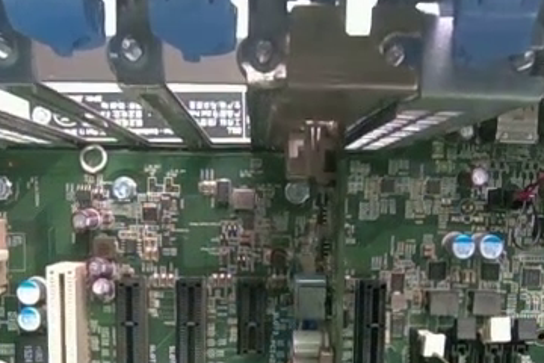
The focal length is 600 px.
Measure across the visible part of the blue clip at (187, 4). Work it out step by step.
Physical size ≈ 1.2 cm
Opposite edges: (149, 7), (231, 2)
Size in the image = sqrt((231 - 149)^2 + (7 - 2)^2) = 82 px
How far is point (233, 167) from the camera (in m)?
0.203
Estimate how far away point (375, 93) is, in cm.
9.7
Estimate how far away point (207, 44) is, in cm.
8.7
